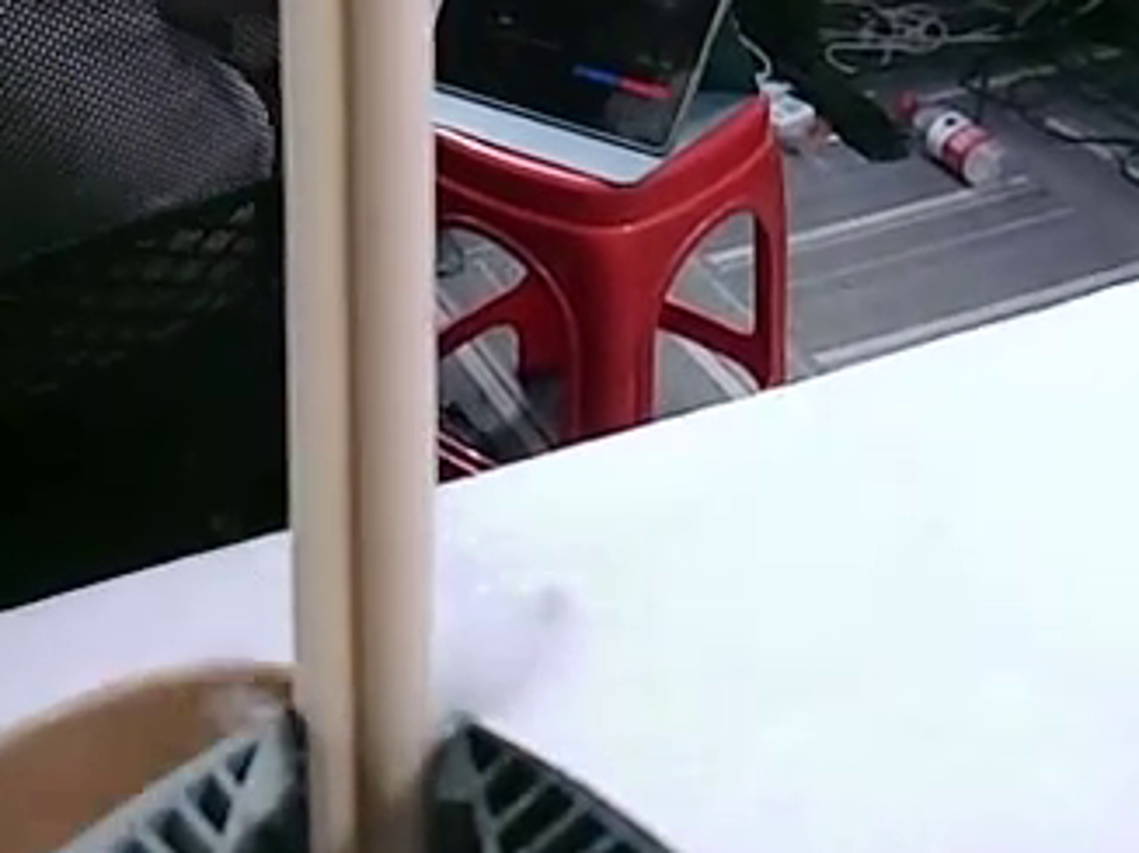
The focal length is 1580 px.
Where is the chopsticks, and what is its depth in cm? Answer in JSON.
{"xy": [353, 147], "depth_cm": 13.1}
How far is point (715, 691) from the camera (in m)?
0.41
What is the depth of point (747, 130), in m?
1.27
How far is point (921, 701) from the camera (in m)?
0.41
